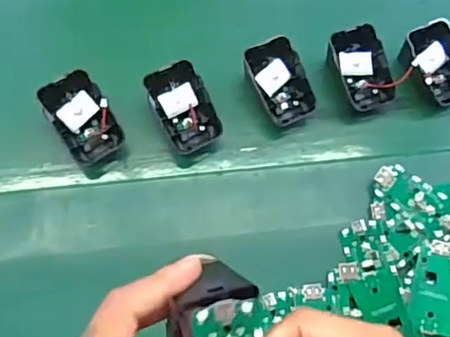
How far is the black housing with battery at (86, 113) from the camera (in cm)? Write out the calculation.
Edges: (58, 79), (110, 161)
Actual span: about 7.6 cm
Apparent span = sqrt((110 - 58)^2 + (161 - 79)^2) = 97 px
Focal length: about 560 px
Distance from the camera = focal length * actual span / apparent span = 560 * 7.6 / 97 = 43.9 cm
